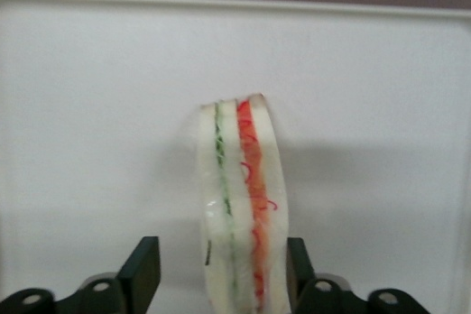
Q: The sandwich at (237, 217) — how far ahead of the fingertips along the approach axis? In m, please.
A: 0.036
